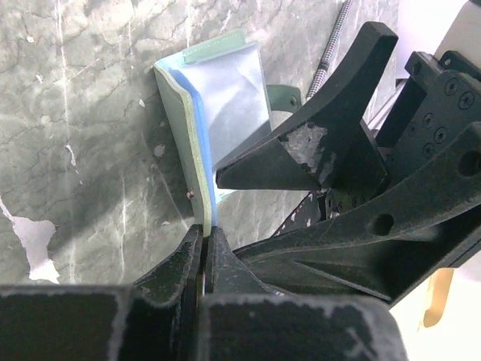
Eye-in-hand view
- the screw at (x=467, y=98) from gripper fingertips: 108 mm
